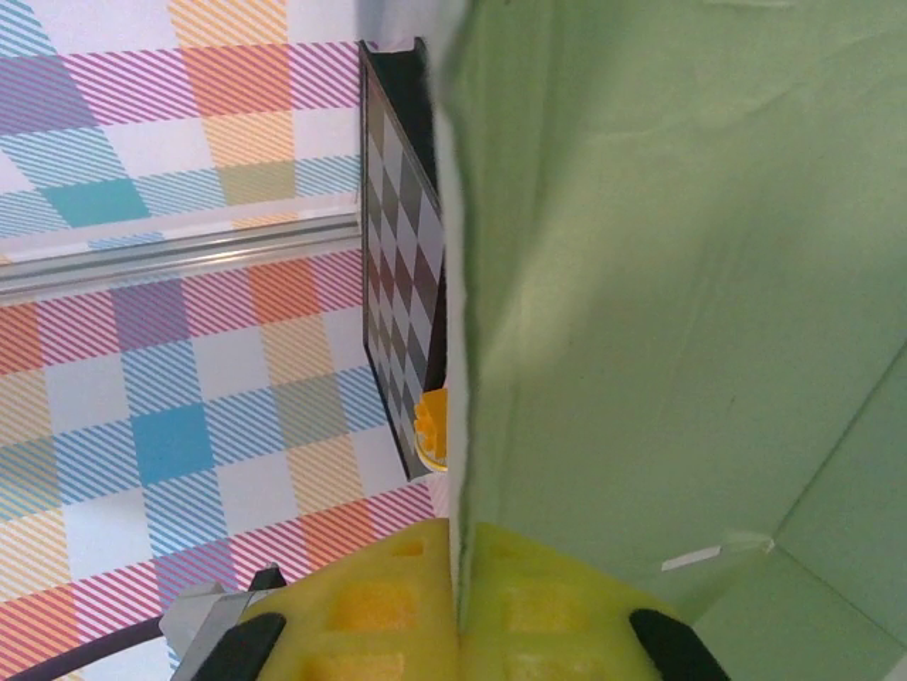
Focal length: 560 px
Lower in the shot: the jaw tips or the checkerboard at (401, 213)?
the jaw tips
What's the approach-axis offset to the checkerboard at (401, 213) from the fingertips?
30.6 cm
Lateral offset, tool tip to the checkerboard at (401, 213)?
left by 3.3 cm
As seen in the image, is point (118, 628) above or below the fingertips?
below
